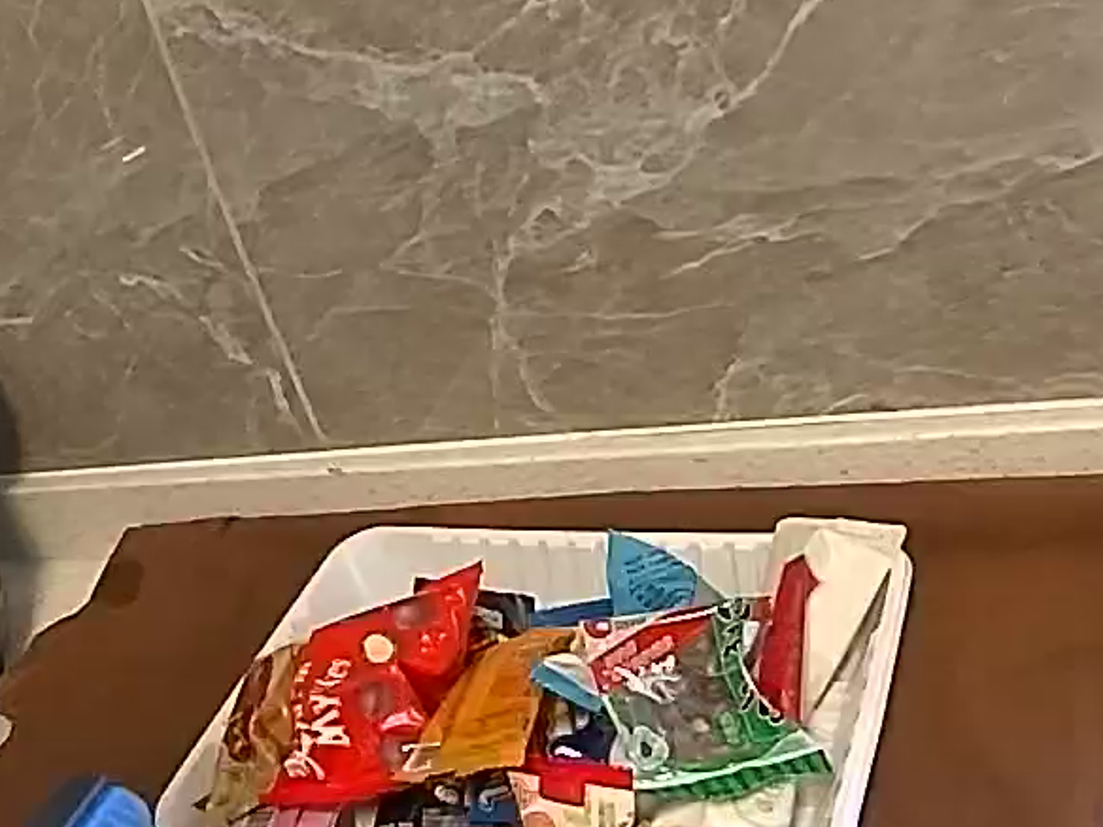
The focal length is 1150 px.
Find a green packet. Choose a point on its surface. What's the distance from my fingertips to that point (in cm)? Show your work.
Where the fingertips would meet: at (633, 755), depth ≈ 12.9 cm
Green packet: at (699, 739), depth ≈ 37.0 cm
Forward = object depth - fingertip depth = 37.0 - 12.9 = 24.1 cm
Right of the fingertips ≈ 2.4 cm
Down from the fingertips ≈ 6.2 cm
Total distance = √(forward² + right² + down²) = √(24.1² + 2.4² + 6.2²) = 25.0 cm
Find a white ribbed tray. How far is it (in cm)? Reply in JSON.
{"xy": [363, 569], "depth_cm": 55.3}
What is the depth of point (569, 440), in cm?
54.3
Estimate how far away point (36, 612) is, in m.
0.64
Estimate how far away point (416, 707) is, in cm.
40.0
